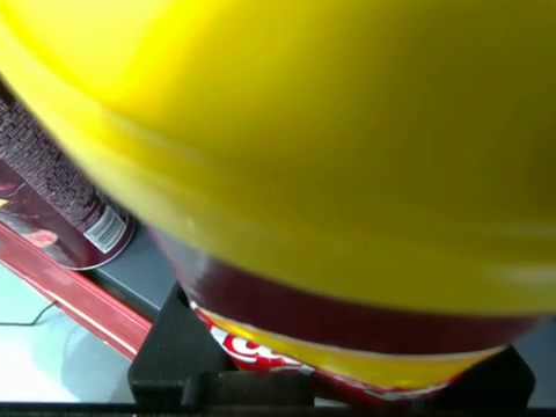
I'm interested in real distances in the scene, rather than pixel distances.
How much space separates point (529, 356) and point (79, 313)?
0.320 m

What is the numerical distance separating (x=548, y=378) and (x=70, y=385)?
1.208 m

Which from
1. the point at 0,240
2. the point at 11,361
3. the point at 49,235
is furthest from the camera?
the point at 11,361

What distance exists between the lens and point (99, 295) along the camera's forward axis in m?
0.267

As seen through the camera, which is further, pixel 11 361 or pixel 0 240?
pixel 11 361

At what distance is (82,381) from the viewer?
1.089 metres

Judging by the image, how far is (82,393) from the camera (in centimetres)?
107.6

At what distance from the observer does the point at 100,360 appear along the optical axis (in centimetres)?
110.4

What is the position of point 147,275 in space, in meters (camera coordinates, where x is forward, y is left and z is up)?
(0.270, 0.092, -0.047)

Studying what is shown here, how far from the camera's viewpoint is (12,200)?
0.180 m

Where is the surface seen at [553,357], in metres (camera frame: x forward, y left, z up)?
(0.251, -0.181, -0.098)

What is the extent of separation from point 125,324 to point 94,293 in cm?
3.3

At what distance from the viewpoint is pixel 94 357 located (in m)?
1.110

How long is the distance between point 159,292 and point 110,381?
1005 millimetres

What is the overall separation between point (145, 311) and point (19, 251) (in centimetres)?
12.4

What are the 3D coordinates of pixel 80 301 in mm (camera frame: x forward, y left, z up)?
(281, 146, -69)

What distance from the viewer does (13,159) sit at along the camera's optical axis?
0.527 feet

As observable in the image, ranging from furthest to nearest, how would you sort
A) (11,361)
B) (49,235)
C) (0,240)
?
(11,361)
(0,240)
(49,235)

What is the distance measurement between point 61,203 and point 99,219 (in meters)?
0.033

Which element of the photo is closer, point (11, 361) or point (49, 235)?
point (49, 235)

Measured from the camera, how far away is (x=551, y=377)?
0.244 m

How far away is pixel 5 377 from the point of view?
3.645 feet
